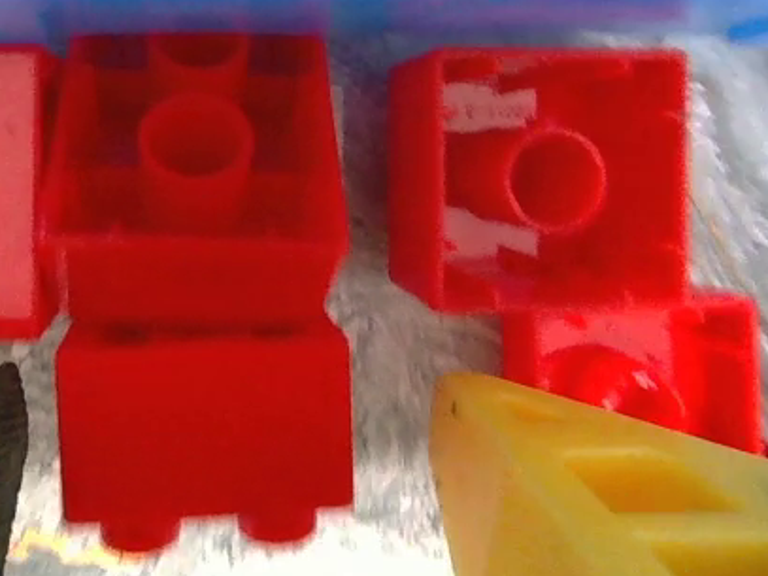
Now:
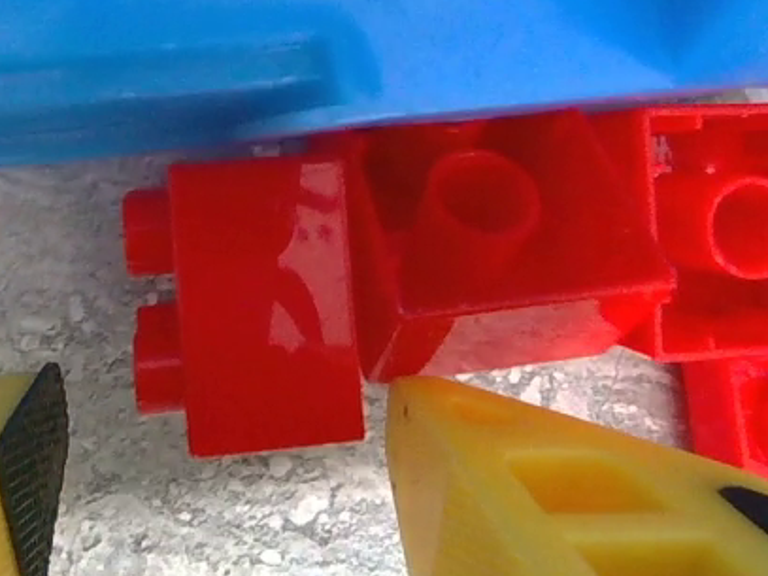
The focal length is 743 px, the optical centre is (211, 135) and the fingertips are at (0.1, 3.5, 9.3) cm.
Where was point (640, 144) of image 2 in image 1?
[431, 89]
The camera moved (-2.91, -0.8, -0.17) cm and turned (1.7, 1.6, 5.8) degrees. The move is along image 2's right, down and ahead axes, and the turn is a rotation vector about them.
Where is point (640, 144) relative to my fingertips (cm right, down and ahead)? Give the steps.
Match in image 1: (431, 89)
Lens distortion: small
Without the rotation = (431, 89) rotated by (-1.7, -1.6, -5.8) degrees = (404, 91)
Disparity in x = 404 - 640 = -236 px
Pixels from centre = 404 - 211 = 193 px
Depth = (focal length * move right - pixels from centre * move ahead) / disparity = (743 * (-2.91) - 193 * (-0.17)) / (-236) = (-2162.13 - (-32.81)) / (-236) = -2129.32 / (-236) = 9.0 cm
Right of the camera = (x - centre x) * depth / focal length = (640 - 211) * 9.0 / 743 = 5.2 cm
Down from the camera = (y - centre y) * depth / focal length = (144 - 135) * 9.0 / 743 = 0.1 cm
From the fingertips = (right, down, depth) - fingertips = (5.2, 0.1, 9.0) - (0.1, 3.5, 9.3) = (5.1, -3.4, -0.3) cm
Between the fingers? no
